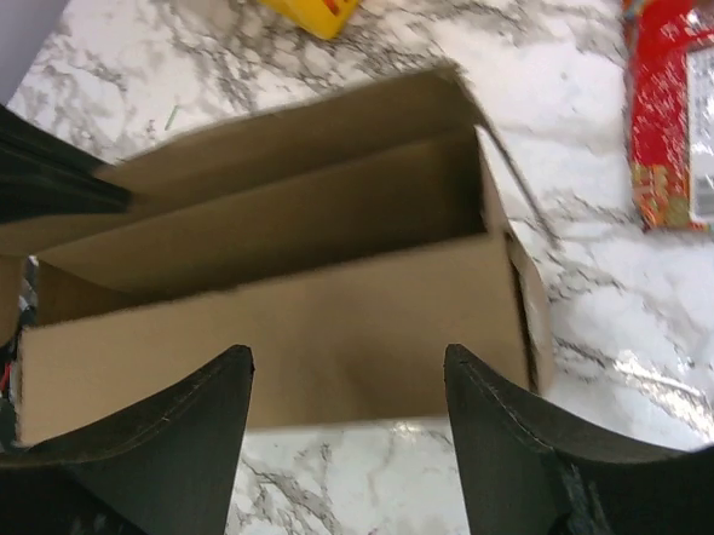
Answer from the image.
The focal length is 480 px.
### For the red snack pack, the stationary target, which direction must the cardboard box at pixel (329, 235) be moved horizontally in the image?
right

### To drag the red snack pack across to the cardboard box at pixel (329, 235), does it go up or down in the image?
down

